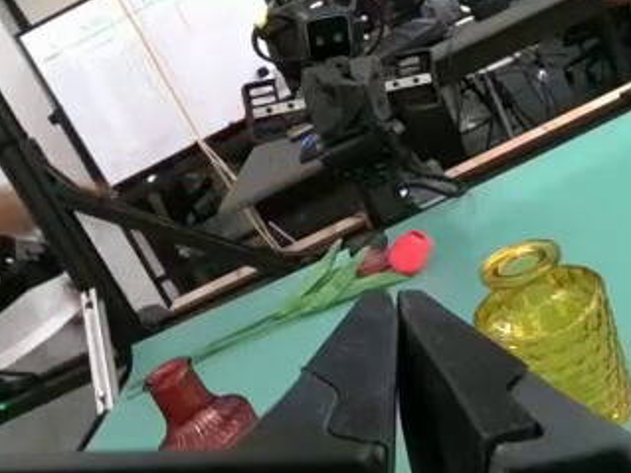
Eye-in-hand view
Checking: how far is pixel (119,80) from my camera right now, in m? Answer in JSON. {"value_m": 3.322}
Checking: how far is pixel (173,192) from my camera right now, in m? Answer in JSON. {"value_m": 3.581}
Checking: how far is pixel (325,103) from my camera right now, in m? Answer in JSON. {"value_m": 0.573}
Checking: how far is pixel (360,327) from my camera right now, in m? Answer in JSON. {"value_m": 0.088}
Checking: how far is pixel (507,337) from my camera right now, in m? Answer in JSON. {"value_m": 0.329}
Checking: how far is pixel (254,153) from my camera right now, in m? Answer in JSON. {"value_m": 1.556}
